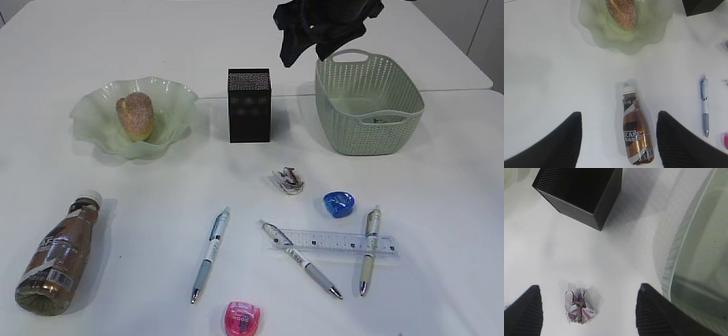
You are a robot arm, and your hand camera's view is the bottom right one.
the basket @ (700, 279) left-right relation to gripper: right
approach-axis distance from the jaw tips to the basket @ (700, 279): 145 mm
